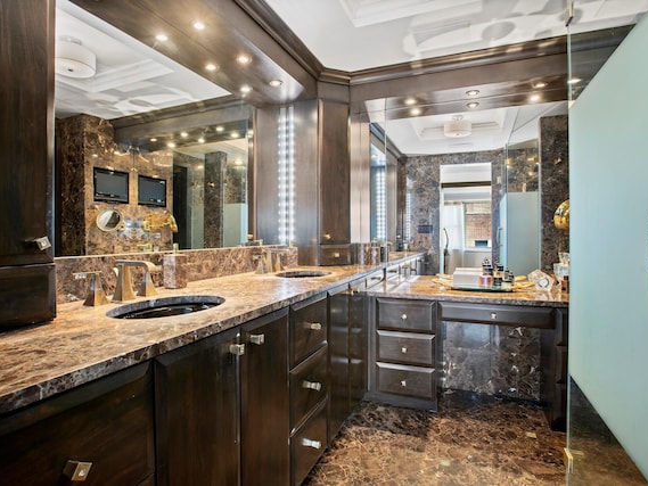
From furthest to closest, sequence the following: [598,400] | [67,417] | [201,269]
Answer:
1. [201,269]
2. [598,400]
3. [67,417]

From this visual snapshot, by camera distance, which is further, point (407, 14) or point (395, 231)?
point (395, 231)

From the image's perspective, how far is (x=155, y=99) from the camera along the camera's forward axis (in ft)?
5.86

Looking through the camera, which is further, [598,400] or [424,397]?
[424,397]

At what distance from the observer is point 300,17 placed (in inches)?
81.4

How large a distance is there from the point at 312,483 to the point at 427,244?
10.7 feet

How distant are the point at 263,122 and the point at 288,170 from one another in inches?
17.1

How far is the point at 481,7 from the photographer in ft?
6.57

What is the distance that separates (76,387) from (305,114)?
101 inches

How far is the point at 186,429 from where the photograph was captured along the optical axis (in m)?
0.92

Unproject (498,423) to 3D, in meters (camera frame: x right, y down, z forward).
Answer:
(1.14, 1.18, 2.25)

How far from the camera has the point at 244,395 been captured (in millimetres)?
1175

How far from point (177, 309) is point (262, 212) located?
1.49 m

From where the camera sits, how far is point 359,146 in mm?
3211

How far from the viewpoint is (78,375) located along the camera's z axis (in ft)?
2.14

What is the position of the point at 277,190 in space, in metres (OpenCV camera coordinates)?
(-0.38, -0.43, 2.85)

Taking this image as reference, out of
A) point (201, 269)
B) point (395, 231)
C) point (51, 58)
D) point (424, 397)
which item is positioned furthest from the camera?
point (395, 231)

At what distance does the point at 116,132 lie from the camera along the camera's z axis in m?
1.53

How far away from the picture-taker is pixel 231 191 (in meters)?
2.38

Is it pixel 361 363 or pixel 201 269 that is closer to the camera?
pixel 201 269

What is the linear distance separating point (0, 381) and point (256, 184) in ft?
7.59

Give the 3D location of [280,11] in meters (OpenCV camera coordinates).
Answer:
(-0.25, -1.33, 2.00)

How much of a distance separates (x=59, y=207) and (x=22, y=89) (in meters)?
0.47
